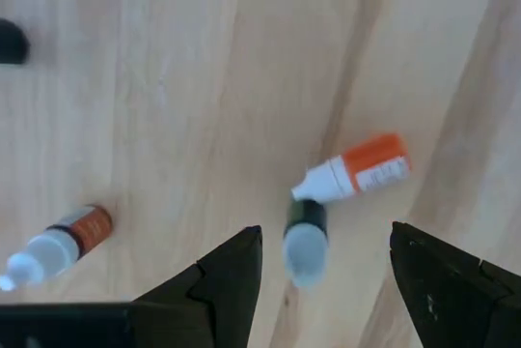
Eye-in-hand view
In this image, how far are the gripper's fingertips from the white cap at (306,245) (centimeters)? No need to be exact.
2 centimeters
